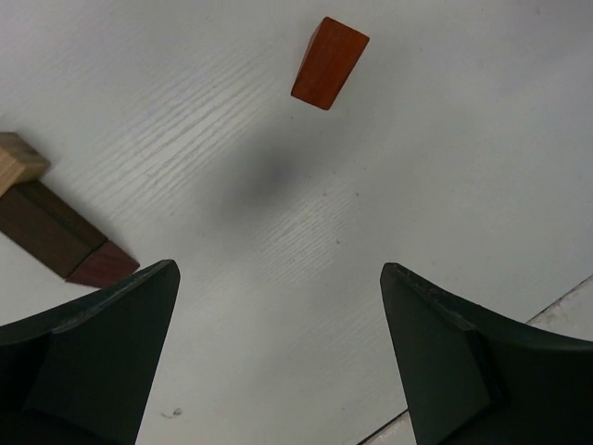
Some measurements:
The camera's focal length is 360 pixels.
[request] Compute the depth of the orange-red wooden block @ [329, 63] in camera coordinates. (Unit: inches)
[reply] 9.0 inches.
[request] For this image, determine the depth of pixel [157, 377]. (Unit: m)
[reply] 0.290 metres.
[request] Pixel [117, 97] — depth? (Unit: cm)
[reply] 23.5 centimetres.
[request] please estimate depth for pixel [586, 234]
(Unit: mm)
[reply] 309 millimetres.
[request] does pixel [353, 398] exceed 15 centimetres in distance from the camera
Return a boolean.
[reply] True
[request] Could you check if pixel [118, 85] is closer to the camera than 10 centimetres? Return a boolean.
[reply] False
